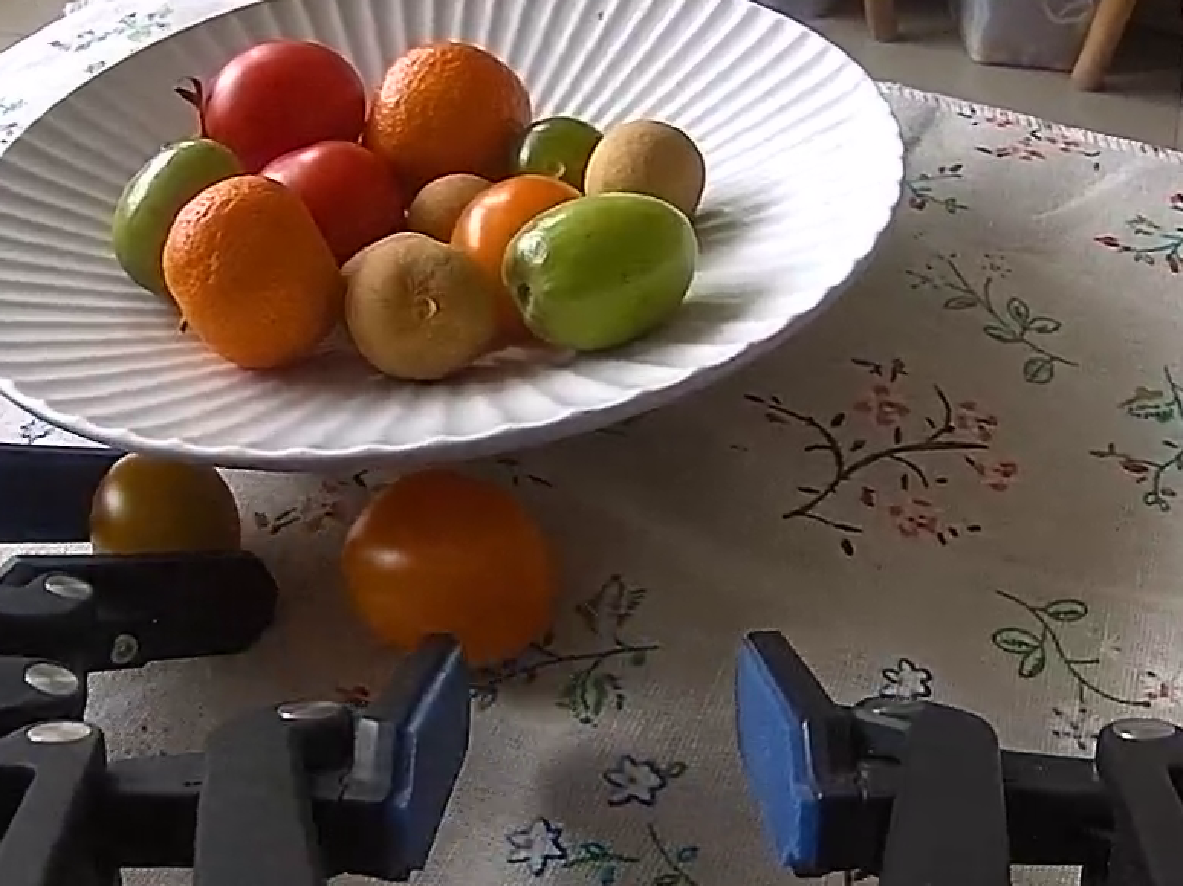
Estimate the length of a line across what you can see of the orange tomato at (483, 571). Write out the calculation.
Physical span: about 3.4 cm
Endpoints: (344, 544), (560, 587)
Span in pixels = sqrt((560 - 344)^2 + (587 - 544)^2) = 220 px
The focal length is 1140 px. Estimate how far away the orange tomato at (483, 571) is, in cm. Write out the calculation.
Distance from the camera = focal length * physical span / span in pixels = 1140 * 3.4 / 220 = 17.6 cm
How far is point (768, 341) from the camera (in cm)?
17.3
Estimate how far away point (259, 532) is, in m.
0.203
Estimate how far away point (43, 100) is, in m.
0.362
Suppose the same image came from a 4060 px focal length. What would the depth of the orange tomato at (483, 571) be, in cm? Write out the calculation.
Distance from the camera = focal length * physical span / span in pixels = 4060 * 3.4 / 220 = 62.7 cm
